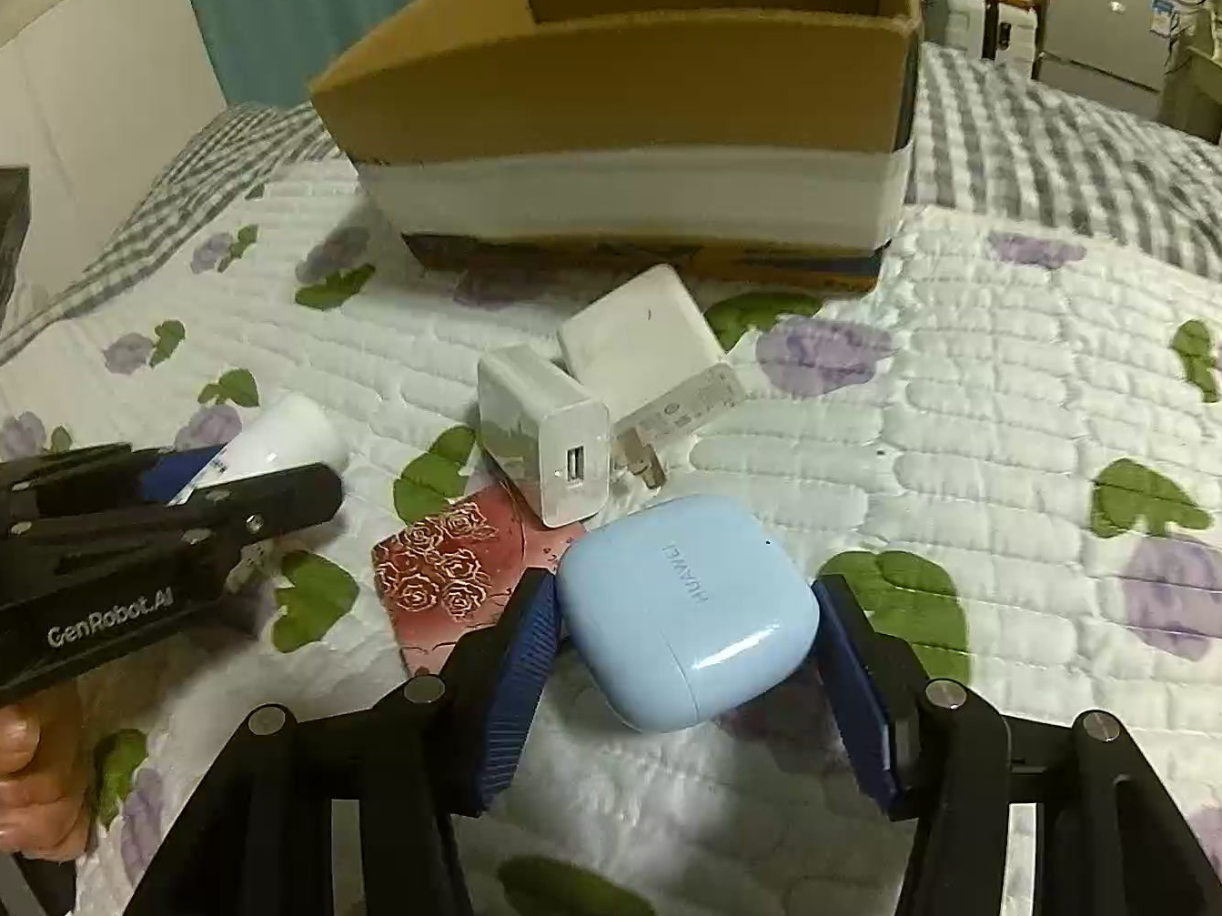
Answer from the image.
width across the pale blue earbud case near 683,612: 4.3 centimeters
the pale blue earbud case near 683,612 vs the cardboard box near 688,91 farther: the cardboard box
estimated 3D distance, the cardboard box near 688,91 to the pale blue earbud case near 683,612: 13.2 centimeters
